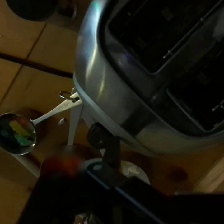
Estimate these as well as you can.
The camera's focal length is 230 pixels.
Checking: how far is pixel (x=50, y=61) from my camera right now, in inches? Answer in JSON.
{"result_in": 12.8}
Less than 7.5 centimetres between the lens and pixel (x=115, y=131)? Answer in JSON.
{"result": false}
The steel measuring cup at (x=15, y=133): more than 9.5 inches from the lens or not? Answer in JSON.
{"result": true}
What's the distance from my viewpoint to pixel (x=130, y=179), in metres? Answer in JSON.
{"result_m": 0.096}
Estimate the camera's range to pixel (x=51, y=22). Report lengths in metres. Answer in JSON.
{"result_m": 0.261}
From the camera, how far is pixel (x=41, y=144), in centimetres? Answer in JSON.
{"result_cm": 36.0}
